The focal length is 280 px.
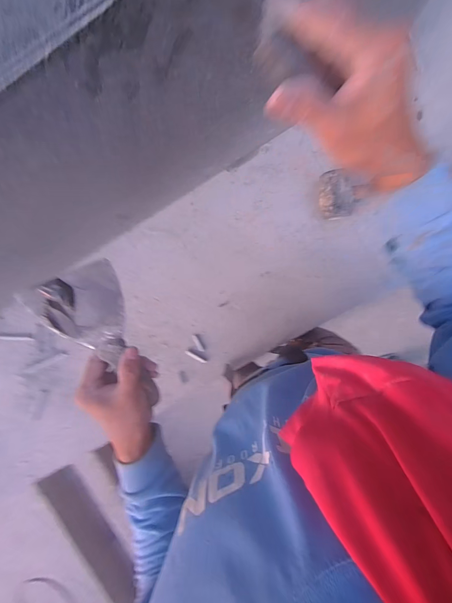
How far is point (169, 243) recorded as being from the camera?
0.67 metres

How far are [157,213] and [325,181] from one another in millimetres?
372

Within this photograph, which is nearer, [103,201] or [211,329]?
[103,201]

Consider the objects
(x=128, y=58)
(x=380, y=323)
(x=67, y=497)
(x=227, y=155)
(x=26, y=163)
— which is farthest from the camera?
(x=67, y=497)

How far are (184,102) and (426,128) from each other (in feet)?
1.83

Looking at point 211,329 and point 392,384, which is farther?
point 211,329

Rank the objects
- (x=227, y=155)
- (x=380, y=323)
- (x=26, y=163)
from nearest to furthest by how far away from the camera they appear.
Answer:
(x=26, y=163), (x=227, y=155), (x=380, y=323)

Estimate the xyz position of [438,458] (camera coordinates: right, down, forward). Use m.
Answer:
(0.119, 0.088, 0.159)

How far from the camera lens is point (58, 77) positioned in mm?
255

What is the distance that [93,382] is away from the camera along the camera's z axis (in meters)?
0.33

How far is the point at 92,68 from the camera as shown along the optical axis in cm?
26.2

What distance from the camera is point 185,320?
0.69 metres

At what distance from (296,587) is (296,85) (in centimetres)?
30.6

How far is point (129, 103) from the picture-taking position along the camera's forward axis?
1.058 feet

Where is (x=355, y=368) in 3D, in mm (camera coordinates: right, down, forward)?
(106, 55, 232)

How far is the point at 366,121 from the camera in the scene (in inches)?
7.98

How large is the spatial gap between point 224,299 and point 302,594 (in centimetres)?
55.1

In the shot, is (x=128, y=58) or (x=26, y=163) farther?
(x=26, y=163)

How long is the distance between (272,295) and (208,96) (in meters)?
0.41

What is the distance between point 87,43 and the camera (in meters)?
0.24

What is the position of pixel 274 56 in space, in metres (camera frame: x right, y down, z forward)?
(0.032, -0.161, 0.188)

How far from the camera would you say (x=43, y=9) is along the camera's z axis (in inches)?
8.84

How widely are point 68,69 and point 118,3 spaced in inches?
2.66
